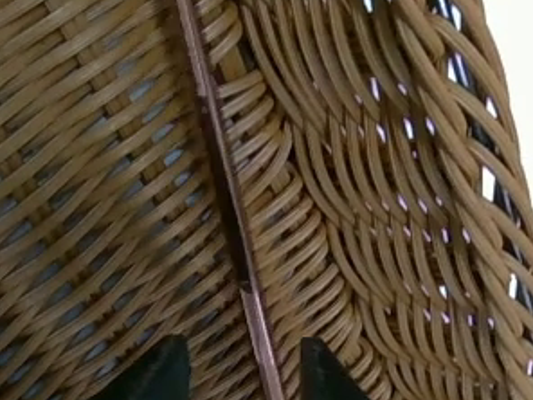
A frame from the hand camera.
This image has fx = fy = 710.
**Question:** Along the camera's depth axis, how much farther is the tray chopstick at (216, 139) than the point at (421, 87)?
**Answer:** I'd say 25 millimetres.

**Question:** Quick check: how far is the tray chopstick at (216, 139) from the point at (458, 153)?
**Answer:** 53 millimetres or so.

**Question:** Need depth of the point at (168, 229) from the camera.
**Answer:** Somewhere near 165 millimetres.

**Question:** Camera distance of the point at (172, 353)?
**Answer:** Around 130 millimetres.

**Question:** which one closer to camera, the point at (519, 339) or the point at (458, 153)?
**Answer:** That would be the point at (458, 153).

